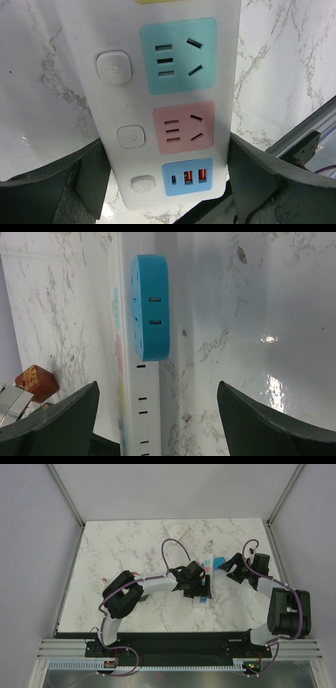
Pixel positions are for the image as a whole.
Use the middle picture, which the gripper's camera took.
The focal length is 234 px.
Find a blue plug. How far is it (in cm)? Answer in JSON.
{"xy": [150, 308], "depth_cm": 13.3}
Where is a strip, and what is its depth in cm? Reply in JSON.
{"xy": [141, 415], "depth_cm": 20.9}
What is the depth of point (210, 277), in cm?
18.7
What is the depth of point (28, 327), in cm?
64.4
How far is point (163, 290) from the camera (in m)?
0.131
